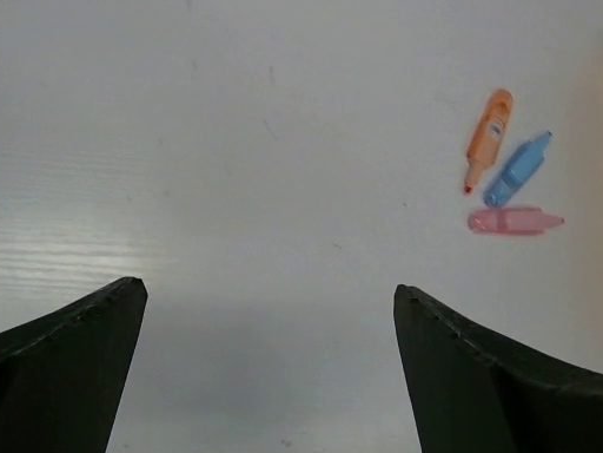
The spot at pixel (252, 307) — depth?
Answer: 0.355 meters
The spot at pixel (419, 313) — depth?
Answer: 0.121 meters
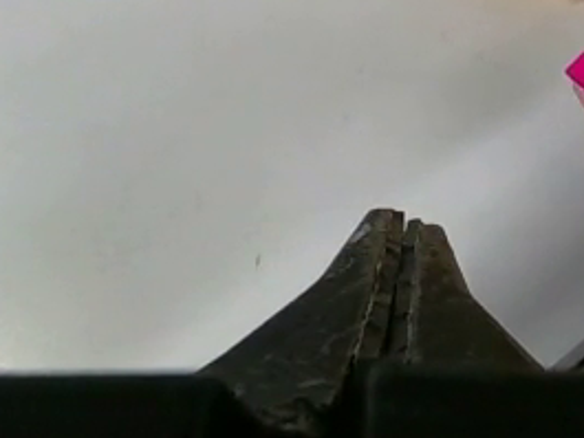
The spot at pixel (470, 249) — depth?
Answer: 0.381 meters
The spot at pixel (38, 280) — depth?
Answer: 0.344 meters
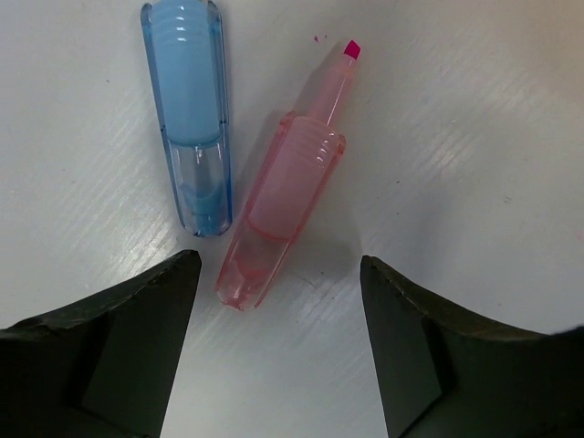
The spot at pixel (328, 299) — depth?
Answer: 0.165 meters
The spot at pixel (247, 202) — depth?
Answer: 0.145 meters
